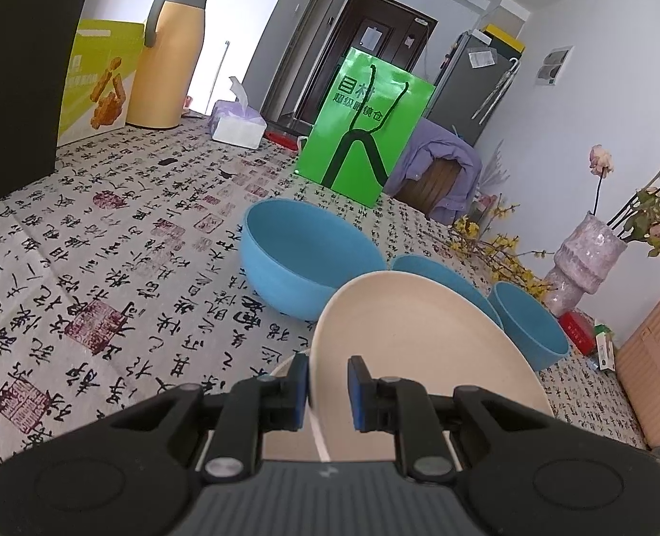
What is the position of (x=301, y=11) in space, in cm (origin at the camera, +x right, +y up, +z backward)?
(-28.2, 256.1, -288.2)

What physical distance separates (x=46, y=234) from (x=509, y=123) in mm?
2939

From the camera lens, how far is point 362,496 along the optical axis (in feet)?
0.166

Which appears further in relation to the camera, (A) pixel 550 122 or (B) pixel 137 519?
(A) pixel 550 122

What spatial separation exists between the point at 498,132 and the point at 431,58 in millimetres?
2440

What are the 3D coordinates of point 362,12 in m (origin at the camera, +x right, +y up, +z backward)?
(0.457, 3.597, -4.055)

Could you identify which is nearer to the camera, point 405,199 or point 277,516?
point 277,516

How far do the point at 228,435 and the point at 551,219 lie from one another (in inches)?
71.02

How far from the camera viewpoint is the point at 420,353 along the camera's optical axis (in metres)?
0.228

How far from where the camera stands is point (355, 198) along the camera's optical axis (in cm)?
71.4

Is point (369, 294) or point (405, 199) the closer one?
point (369, 294)

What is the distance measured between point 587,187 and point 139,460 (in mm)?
1754

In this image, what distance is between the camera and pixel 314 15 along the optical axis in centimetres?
353.0

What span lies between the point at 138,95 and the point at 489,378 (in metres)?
0.705

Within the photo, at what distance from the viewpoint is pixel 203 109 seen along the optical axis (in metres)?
2.816

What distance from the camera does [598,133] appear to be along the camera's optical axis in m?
1.274

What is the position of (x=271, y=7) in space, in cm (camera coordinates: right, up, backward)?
(-47.4, 210.5, -229.2)

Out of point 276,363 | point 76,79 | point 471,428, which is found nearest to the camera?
point 471,428

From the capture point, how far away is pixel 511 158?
7.093 ft

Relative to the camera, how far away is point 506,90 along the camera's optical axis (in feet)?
8.869

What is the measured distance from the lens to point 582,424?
0.420 m

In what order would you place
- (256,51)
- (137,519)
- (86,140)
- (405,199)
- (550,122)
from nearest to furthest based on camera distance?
(137,519) < (86,140) < (405,199) < (550,122) < (256,51)

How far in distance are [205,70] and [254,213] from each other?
2.983 metres
